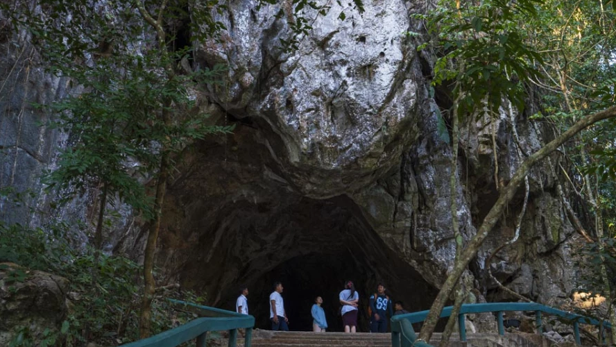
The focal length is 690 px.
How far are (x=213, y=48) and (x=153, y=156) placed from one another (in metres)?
7.66

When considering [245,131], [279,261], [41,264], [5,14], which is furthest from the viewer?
[279,261]

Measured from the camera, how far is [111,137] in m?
6.55

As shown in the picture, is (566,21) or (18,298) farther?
(566,21)

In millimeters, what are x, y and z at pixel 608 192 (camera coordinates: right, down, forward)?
(7809, 491, 17747)

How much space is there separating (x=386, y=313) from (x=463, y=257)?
439 inches

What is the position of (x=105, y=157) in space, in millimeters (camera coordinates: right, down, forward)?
(-1886, -148, 6564)

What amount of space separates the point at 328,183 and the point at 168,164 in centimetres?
821

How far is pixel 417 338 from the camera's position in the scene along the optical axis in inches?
209

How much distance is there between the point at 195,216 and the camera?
55.1 ft

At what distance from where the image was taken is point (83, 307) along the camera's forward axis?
702cm

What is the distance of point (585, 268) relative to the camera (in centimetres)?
897

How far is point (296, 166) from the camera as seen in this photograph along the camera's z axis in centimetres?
1477

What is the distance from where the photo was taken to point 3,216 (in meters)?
10.8

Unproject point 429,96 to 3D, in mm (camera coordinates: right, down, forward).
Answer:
(2938, -1857, 16666)

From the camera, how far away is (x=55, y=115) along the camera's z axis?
11340 millimetres

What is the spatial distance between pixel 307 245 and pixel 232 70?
8.89m

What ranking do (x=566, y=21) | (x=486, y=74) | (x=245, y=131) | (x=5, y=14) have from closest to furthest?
(x=486, y=74) < (x=5, y=14) < (x=566, y=21) < (x=245, y=131)

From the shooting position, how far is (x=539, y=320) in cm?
1111

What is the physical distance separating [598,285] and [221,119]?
9.15 m

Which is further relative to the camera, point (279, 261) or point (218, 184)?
point (279, 261)

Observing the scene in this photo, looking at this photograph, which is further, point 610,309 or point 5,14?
point 5,14

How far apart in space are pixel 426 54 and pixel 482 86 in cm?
1097
